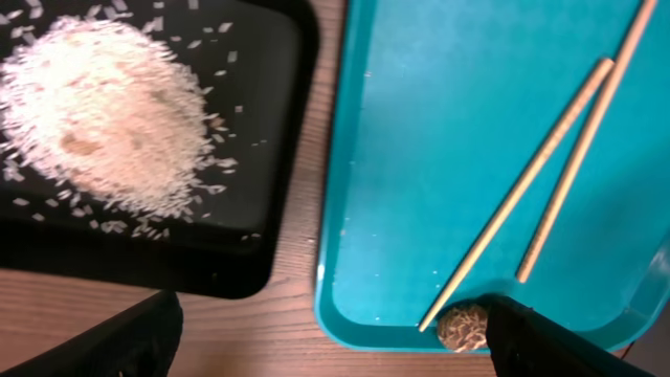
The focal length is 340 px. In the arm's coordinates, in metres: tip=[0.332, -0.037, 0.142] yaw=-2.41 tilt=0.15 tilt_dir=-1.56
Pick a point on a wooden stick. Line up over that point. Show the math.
Wooden stick: pixel (599, 73)
Spot straight below the gripper: (314, 165)
Error right in the image ≈ 0.188 m
Error up in the image ≈ 0.063 m
Image right, in the arm's axes = (cos(yaw), sin(yaw)) = (cos(-2.41), sin(-2.41)) = (-0.744, -0.668)
Image up, in the arm's axes = (-sin(yaw), cos(yaw)) = (0.668, -0.744)
Move = error right × image right + error up × image up = 0.188 × (-0.744, -0.668) + 0.063 × (0.668, -0.744) = (-0.098, -0.172) m
Target = tip + move = (0.332, -0.037) + (-0.098, -0.172) = (0.234, -0.209) m
Distance to move = √((-0.098)² + (-0.172)²) = 0.198 m
Lined up already (within 0.02 m)? 0.198 ≥ 0.02, so no
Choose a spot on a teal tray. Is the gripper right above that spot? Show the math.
Teal tray: pixel (466, 69)
Spot straight below the gripper: (314, 165)
Error right in the image ≈ 0.099 m
Error up in the image ≈ 0.063 m
Image right, in the arm's axes = (cos(yaw), sin(yaw)) = (cos(-2.41), sin(-2.41)) = (-0.744, -0.668)
Image up, in the arm's axes = (-sin(yaw), cos(yaw)) = (0.668, -0.744)
Move = error right × image right + error up × image up = 0.099 × (-0.744, -0.668) + 0.063 × (0.668, -0.744) = (-0.032, -0.113) m
Target = tip + move = (0.332, -0.037) + (-0.032, -0.113) = (0.300, -0.150) m
Distance to move = √((-0.032)² + (-0.113)²) = 0.117 m
Lined up (within 0.02 m)? 0.117 ≥ 0.02, so no
